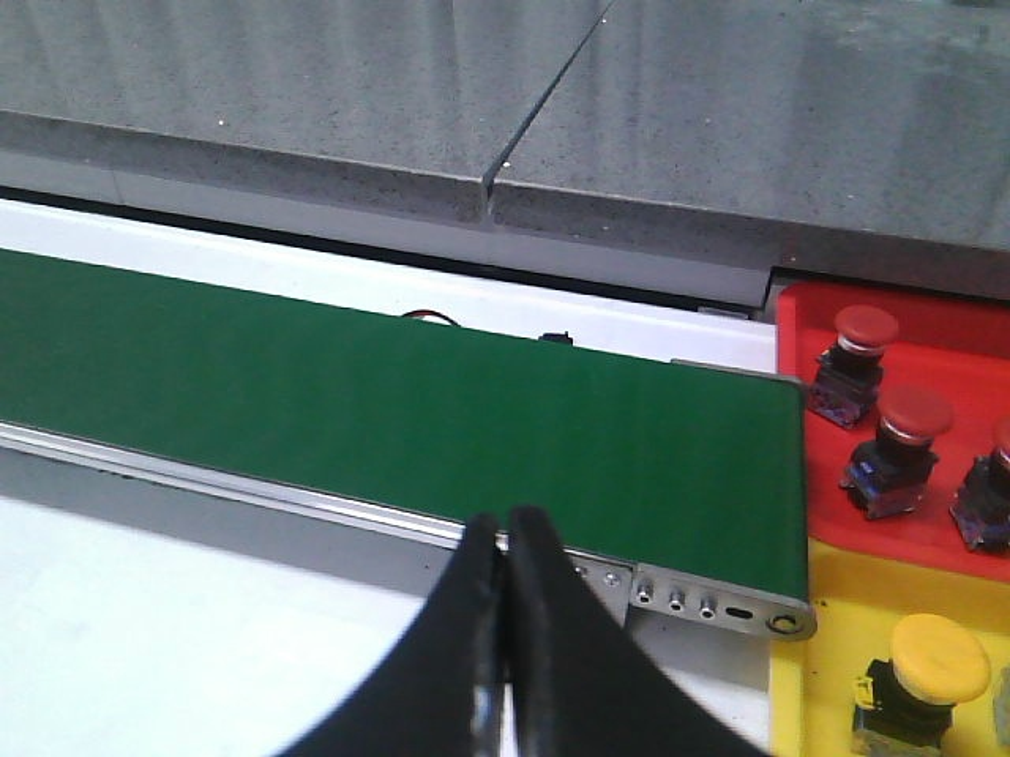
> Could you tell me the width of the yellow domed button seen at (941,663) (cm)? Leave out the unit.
3.7
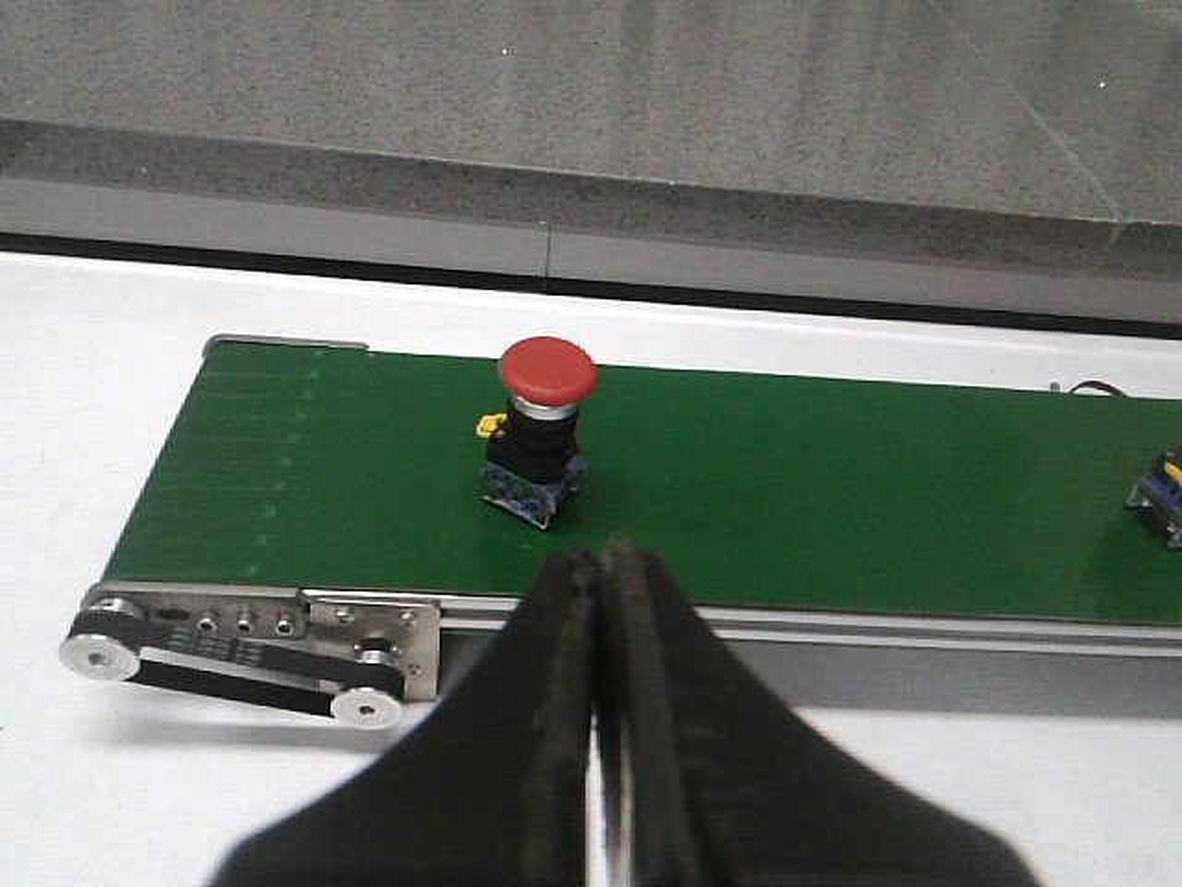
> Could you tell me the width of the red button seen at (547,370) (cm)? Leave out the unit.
3.7
